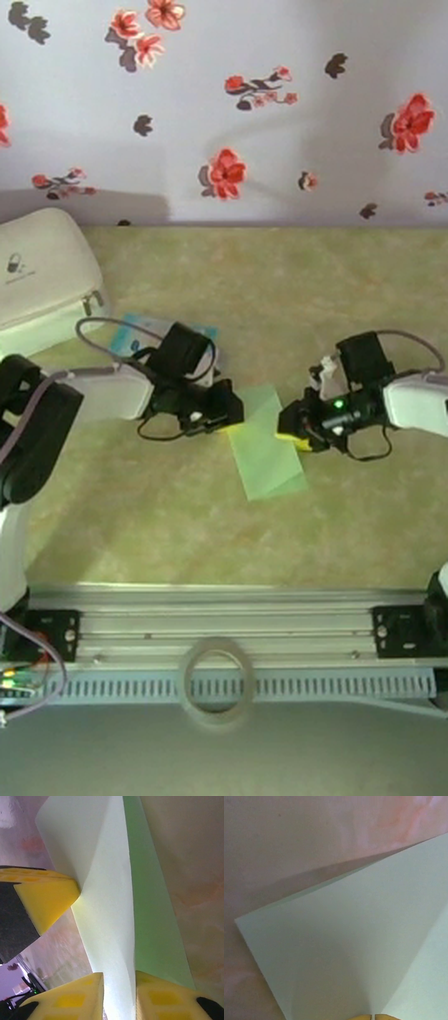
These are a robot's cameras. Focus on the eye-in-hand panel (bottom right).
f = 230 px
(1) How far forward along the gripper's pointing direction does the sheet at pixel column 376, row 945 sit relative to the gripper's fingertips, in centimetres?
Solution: 0.6
